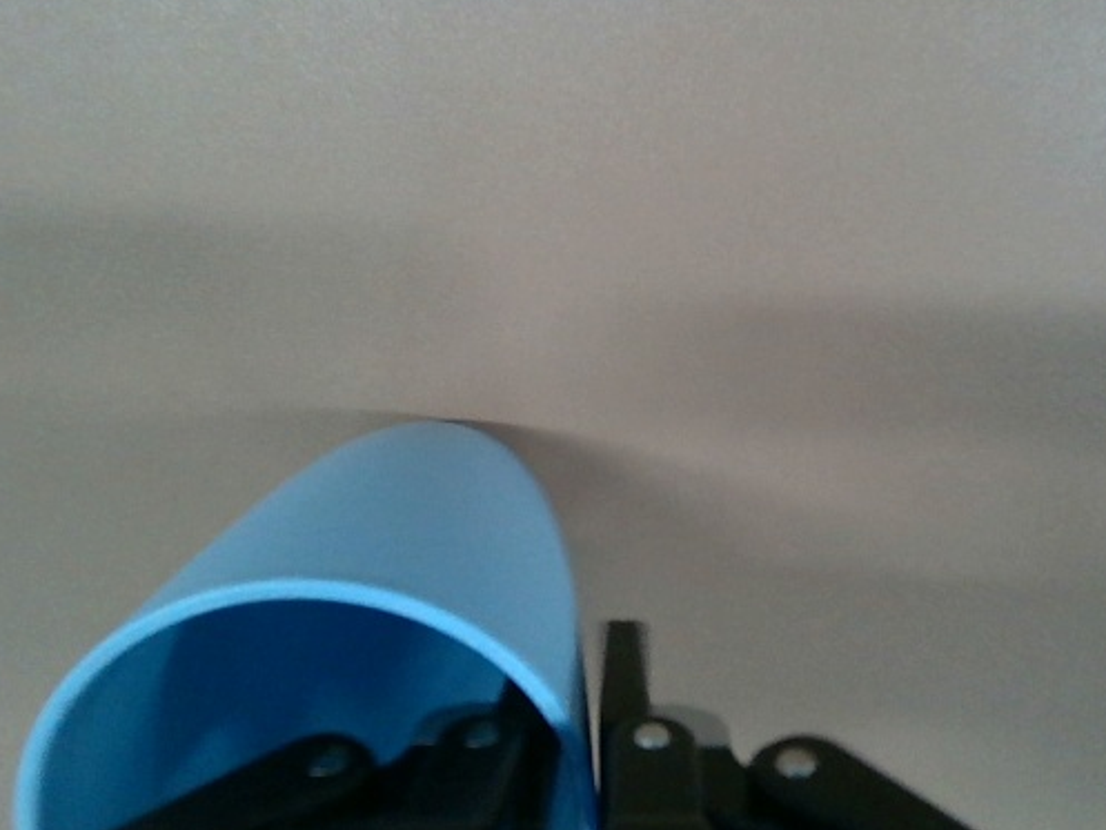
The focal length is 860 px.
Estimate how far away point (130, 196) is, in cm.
20.5
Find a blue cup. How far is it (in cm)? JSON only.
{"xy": [397, 586], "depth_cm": 11.9}
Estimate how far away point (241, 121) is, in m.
0.199
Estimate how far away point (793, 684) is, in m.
0.231
